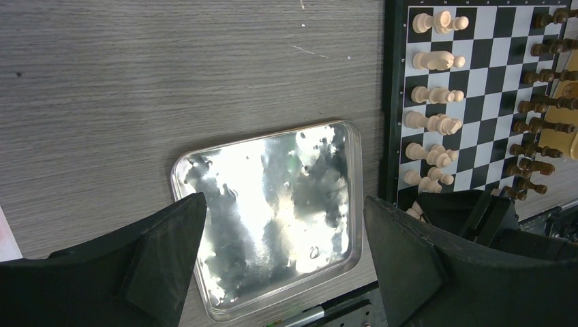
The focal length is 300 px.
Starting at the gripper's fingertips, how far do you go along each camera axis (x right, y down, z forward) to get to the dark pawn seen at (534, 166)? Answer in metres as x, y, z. (0.347, -0.015, 0.258)
